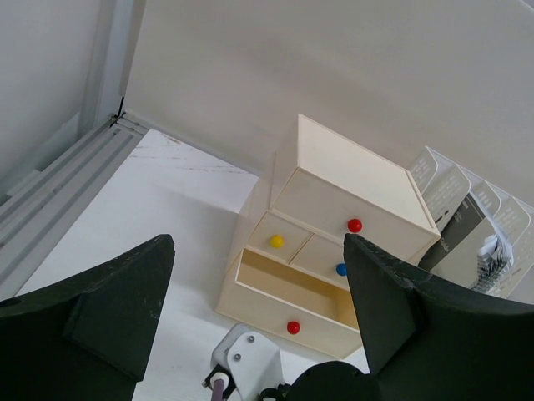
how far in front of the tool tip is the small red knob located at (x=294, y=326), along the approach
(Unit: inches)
3.1in
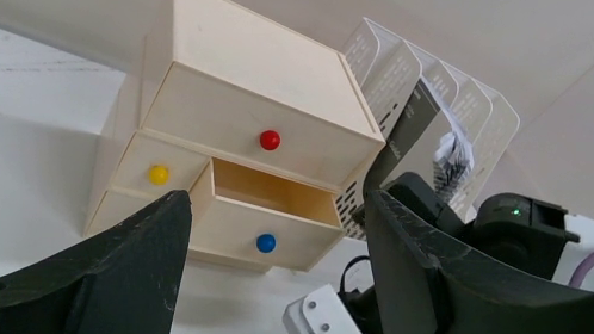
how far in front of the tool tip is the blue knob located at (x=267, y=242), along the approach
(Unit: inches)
5.2in
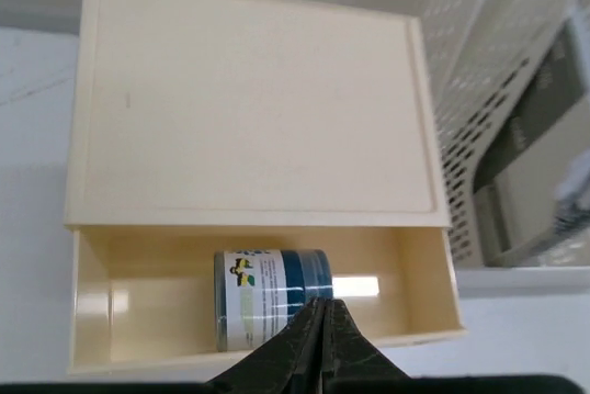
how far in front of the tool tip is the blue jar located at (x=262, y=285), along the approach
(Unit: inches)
2.5in
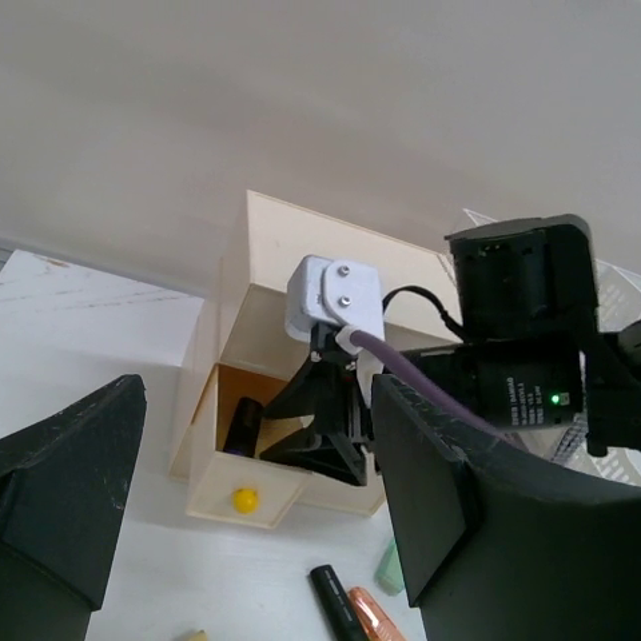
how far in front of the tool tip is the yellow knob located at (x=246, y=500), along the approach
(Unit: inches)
2.4in
